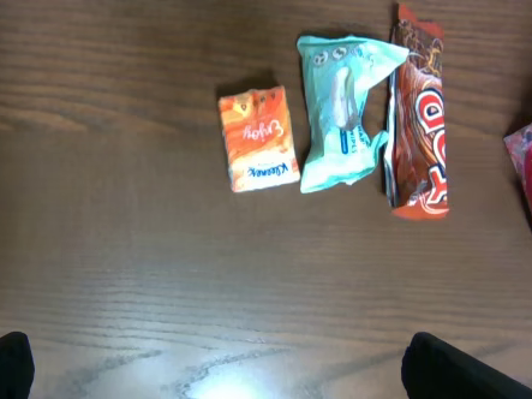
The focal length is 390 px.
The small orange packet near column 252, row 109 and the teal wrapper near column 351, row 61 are 79 mm apart.
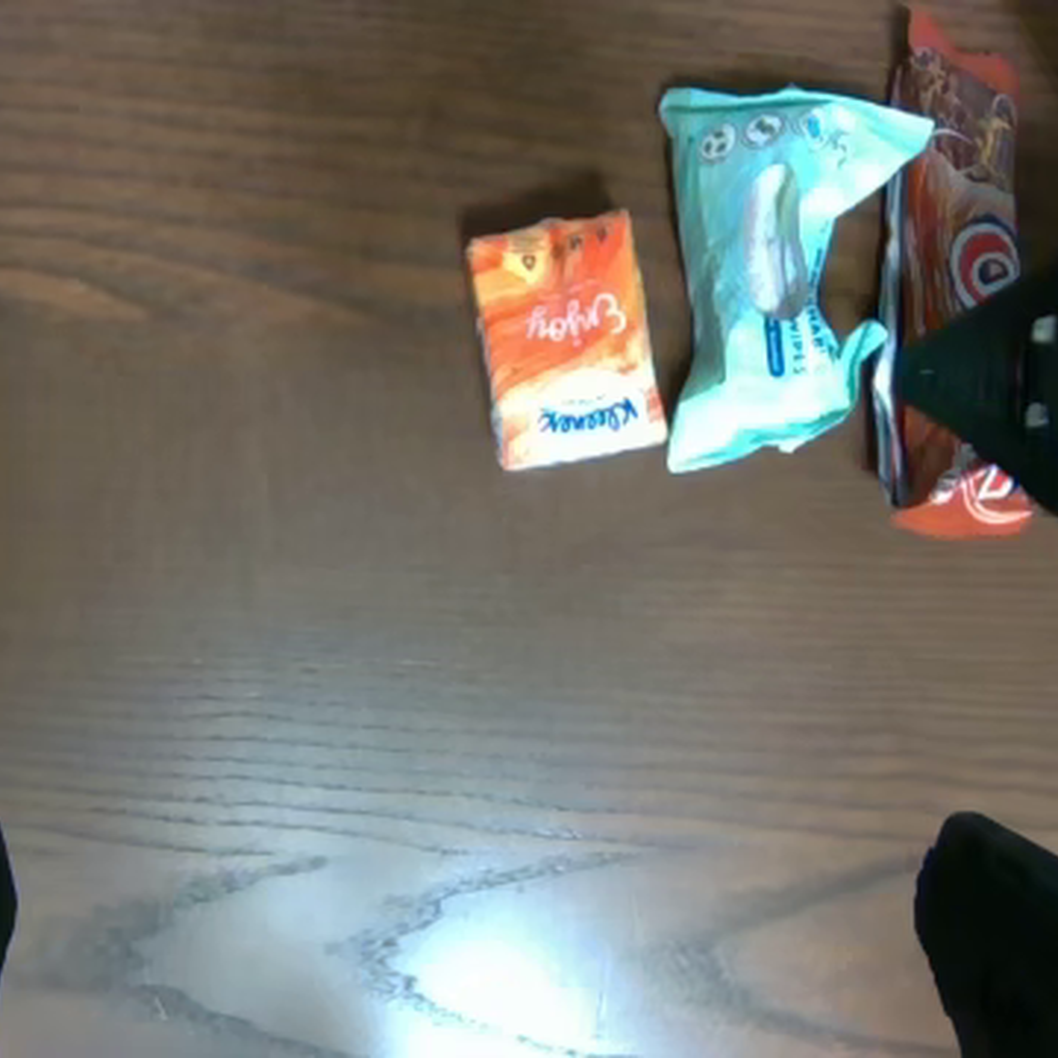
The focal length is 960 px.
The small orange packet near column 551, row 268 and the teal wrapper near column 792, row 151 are 79 mm apart.
